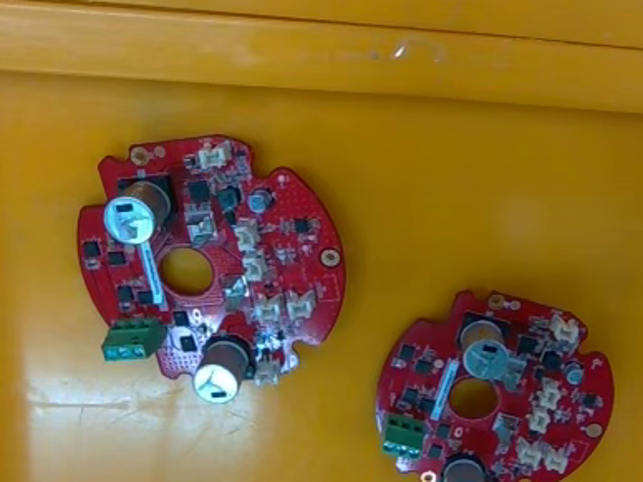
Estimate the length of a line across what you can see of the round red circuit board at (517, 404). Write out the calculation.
Actual size ≈ 9.1 cm
Endpoints: (388, 358), (602, 435)
Size in the image = √((602 − 388)² + (435 − 358)²) = 227 px
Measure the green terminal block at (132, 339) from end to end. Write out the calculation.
Actual size ≈ 1.9 cm
Endpoints: (105, 339), (164, 339)
Size in the image = 164 − 105 = 59 px
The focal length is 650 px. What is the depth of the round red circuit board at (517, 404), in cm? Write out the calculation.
Distance from the camera = focal length × actual size / size in the image = 650 × 9.1 / 227 = 26.1 cm
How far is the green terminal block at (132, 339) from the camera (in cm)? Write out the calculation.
Distance from the camera = focal length × actual size / size in the image = 650 × 1.9 / 59 = 20.9 cm
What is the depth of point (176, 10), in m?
0.139
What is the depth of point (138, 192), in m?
0.199
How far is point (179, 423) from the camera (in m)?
0.255
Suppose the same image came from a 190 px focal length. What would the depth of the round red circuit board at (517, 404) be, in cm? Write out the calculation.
Distance from the camera = focal length × actual size / size in the image = 190 × 9.1 / 227 = 7.6 cm
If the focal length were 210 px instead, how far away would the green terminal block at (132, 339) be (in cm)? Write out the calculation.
Distance from the camera = focal length × actual size / size in the image = 210 × 1.9 / 59 = 6.8 cm
